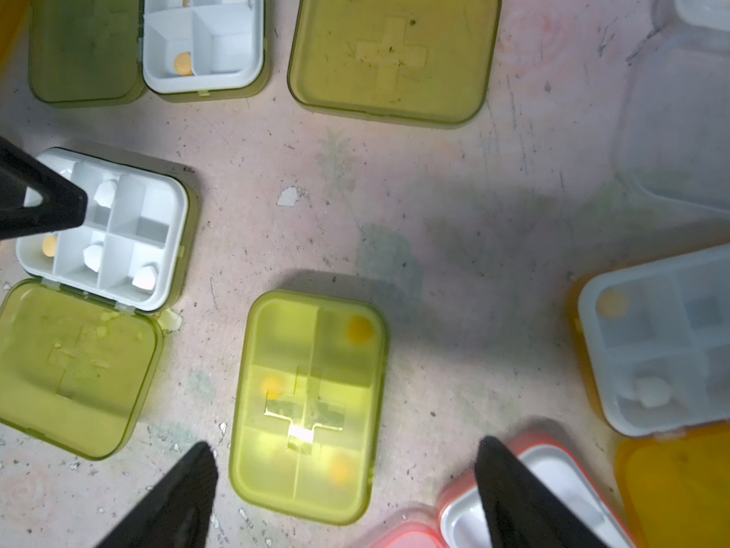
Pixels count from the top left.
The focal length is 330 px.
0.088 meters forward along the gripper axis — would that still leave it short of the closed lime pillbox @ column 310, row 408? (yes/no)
No.

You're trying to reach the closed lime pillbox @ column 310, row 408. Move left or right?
Left.

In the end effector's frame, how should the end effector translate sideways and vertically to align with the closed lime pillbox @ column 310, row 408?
Left 0.012 meters, then down 0.038 meters.

